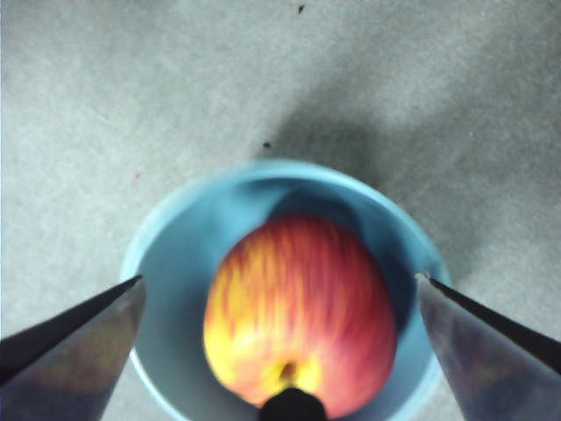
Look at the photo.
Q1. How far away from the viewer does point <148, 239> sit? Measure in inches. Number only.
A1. 6

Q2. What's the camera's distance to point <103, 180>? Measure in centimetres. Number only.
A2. 20

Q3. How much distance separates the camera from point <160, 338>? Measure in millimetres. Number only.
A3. 163

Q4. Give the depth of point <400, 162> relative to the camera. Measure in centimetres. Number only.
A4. 18

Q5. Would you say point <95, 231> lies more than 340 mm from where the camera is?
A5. No

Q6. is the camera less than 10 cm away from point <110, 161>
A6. No

